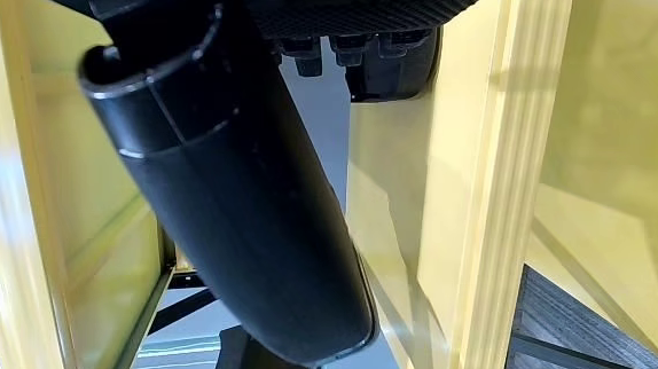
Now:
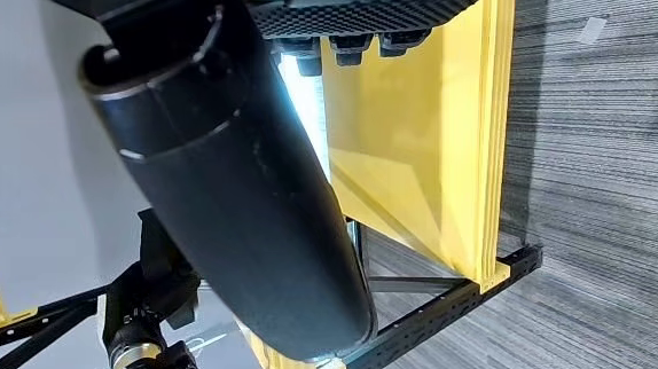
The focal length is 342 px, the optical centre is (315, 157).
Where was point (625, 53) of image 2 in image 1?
out of view
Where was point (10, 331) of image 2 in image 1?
[188, 278]
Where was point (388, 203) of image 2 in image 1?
[586, 258]
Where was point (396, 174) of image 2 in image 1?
[609, 226]
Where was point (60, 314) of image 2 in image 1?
hidden
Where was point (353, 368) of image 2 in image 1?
out of view
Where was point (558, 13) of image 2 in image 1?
out of view
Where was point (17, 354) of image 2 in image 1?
[194, 301]
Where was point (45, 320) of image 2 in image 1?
hidden
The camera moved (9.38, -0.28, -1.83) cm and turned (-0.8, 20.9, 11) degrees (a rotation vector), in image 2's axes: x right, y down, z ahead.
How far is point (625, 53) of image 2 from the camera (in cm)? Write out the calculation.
Match in image 1: out of view, so can't triangulate
Estimated depth ≈ 54.2 cm
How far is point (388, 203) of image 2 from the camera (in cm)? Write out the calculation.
Match in image 1: (586, 258)
Lens distortion: small
With the camera's turn undone = (586, 258) rotated by (0.8, -20.9, -11) degrees = (433, 202)
Parallax in x = 433 − 388 = 45 px
Pixels from centre = 433 − 315 = 118 px
Depth = (focal length × move right − pixels from centre × move ahead) / parallax = (342 × 9.38 − 118 × (-1.83)) / 45 = (3207.96 − (-215.94)) / 45 = 3423.9 / 45 = 76.1 cm
